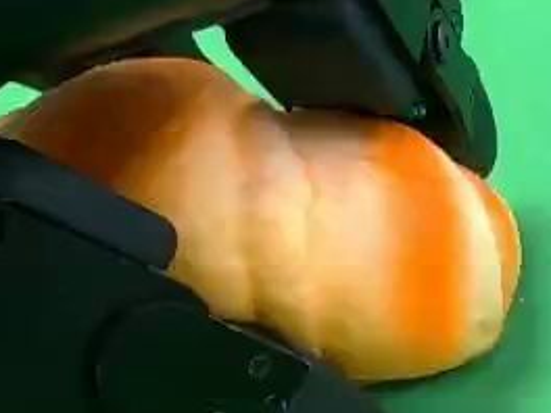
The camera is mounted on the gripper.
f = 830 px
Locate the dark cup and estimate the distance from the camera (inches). can't see any dark cup
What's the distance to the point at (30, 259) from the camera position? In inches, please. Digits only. 3.4
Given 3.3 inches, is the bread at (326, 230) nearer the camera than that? no
